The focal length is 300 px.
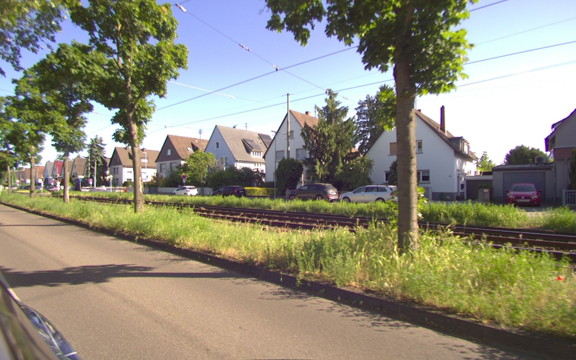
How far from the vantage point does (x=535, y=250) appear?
738 cm

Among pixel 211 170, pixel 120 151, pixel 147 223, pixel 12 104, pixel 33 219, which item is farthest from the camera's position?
pixel 120 151

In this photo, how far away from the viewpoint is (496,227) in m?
9.92

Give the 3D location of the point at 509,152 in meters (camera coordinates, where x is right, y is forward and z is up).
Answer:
(32.09, 42.57, 3.62)

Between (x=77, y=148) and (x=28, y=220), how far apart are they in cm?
531

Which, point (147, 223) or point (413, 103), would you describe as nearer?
point (413, 103)

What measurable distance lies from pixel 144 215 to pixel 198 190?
33574 mm

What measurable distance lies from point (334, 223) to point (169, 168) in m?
54.3

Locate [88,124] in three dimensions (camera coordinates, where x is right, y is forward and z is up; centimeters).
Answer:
(-1216, 1861, 327)

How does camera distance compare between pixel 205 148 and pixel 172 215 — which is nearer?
pixel 172 215

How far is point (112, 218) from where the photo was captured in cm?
955

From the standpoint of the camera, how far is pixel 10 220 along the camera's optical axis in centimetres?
1410

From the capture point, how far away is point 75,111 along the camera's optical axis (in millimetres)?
18490

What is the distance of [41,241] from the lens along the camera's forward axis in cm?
818

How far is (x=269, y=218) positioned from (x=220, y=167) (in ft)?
120

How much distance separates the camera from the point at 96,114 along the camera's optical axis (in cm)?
1806

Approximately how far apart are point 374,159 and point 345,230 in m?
22.5

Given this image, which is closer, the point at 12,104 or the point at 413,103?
the point at 413,103

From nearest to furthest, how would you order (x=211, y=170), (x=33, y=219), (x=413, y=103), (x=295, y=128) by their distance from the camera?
1. (x=413, y=103)
2. (x=33, y=219)
3. (x=295, y=128)
4. (x=211, y=170)

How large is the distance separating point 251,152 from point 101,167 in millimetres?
49850

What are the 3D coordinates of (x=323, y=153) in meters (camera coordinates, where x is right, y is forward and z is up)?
(4.11, 30.54, 2.55)

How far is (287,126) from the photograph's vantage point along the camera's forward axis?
39608 millimetres

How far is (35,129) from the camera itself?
22958 millimetres
